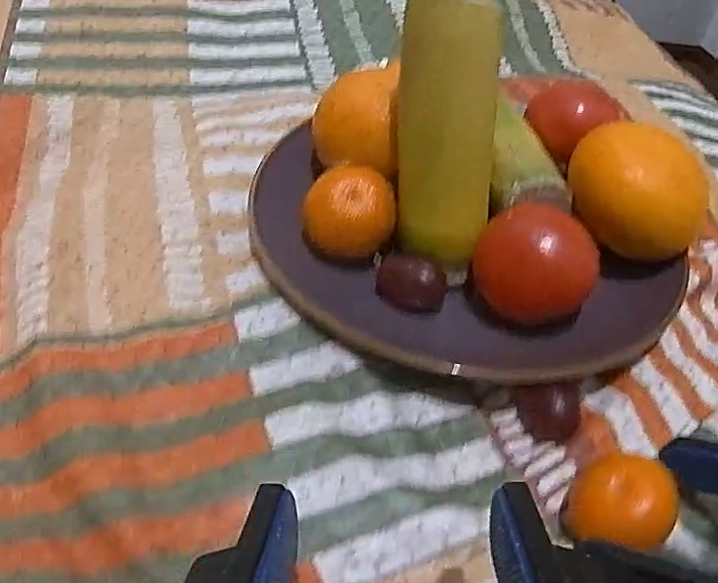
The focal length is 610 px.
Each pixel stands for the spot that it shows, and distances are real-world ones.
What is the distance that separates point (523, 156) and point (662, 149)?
0.060 metres

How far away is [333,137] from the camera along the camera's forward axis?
0.836ft

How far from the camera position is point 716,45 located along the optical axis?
73.69 inches

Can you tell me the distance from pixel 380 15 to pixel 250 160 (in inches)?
8.17

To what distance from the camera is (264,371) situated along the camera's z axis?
0.210 metres

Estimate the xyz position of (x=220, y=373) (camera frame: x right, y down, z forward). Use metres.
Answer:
(-0.049, 0.028, 0.208)

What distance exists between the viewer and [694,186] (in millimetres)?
225

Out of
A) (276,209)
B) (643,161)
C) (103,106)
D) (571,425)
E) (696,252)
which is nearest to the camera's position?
(571,425)

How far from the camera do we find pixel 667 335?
234 mm

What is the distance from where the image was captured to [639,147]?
228 mm

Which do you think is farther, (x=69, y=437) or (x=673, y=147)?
(x=673, y=147)

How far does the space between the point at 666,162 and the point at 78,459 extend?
246 mm

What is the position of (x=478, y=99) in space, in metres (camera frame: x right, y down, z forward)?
(0.042, -0.070, 0.211)

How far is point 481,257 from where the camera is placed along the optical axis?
0.716ft

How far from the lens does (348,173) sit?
23.6cm

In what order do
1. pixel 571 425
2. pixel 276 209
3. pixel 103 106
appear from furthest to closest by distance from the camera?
pixel 103 106 > pixel 276 209 > pixel 571 425

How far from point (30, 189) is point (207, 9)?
20.0 cm

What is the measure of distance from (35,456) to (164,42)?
0.944 feet

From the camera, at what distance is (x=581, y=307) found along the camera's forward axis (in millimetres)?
237

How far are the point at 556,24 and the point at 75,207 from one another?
0.406 metres

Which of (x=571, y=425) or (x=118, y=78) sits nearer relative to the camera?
(x=571, y=425)

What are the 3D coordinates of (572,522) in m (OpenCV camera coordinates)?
(0.064, 0.069, 0.167)
